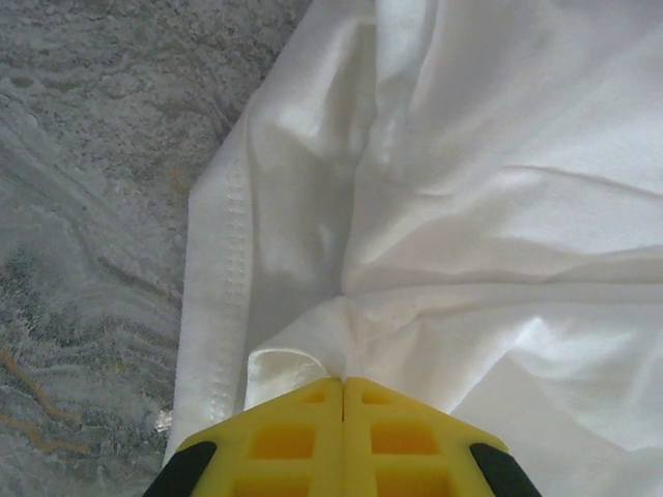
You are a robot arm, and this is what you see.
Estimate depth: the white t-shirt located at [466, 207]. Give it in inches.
That's 3.8 in.
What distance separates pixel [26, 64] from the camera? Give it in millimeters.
I'd say 96 mm.
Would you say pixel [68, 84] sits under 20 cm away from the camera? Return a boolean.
True
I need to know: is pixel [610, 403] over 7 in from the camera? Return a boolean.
False
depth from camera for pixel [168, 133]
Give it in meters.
Its depth is about 0.104 m.
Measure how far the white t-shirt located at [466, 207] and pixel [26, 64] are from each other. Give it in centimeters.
I get 11.1 cm.
